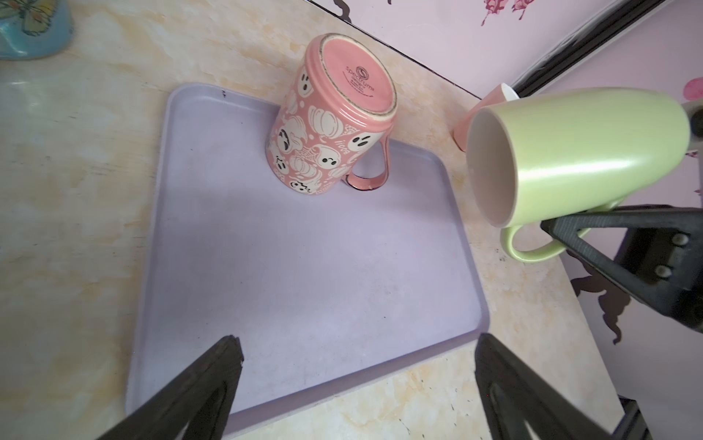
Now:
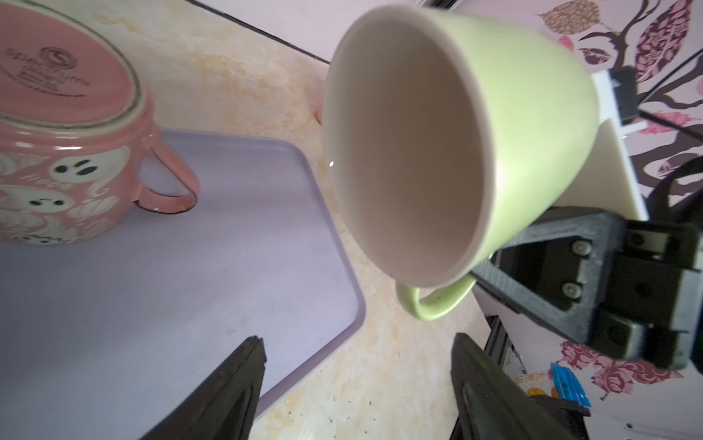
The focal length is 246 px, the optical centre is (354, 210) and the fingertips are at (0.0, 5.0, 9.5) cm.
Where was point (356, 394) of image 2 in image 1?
[474, 397]
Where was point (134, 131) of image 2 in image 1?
[391, 123]
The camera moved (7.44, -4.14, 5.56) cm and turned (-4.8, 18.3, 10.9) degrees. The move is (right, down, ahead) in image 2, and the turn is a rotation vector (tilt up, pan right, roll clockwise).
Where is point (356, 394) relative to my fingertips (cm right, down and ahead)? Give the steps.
In image 1: (474, 397)
Lens distortion: small
Without the rotation = (474, 397) rotated by (4.8, -18.3, -10.9) degrees = (409, 334)
Parallax in y = 334 − 394 = -60 px
Pixels from centre = 334 − 210 = 124 px
Depth = (focal length × move down − pixels from centre × move ahead) / parallax = (246 × (-4.14) − 124 × 5.56) / (-60) = (-1018.44 − 689.44) / (-60) = -1707.88 / (-60) = 28.5 cm
Right of the camera ≈ 0.2 cm
Down from the camera ≈ 19.9 cm
From the fingertips = (right, down, depth) − fingertips = (0.2, 19.9, 28.5) − (0.0, 5.0, 9.5) = (0.2, 14.9, 19.0) cm
Between the fingers? no
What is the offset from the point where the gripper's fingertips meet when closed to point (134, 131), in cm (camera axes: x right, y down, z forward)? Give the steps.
In image 1: (391, 123)
Lens distortion: small
Without the rotation = (391, 123) rotated by (4.8, -18.3, -10.9) degrees = (292, 99)
Parallax in x = 292 − 134 = 158 px
Pixels from centre = 292 − 354 = -62 px
Depth = (focal length × move right − pixels from centre × move ahead) / parallax = (246 × 7.44 − (-62) × 5.56) / 158 = (1830.24 − (-344.72)) / 158 = 2174.96 / 158 = 13.8 cm
Right of the camera ≈ -12.4 cm
Down from the camera ≈ -4.2 cm
From the fingertips = (right, down, depth) − fingertips = (-12.4, -4.2, 13.8) − (0.0, 5.0, 9.5) = (-12.4, -9.2, 4.3) cm
Between the fingers? no
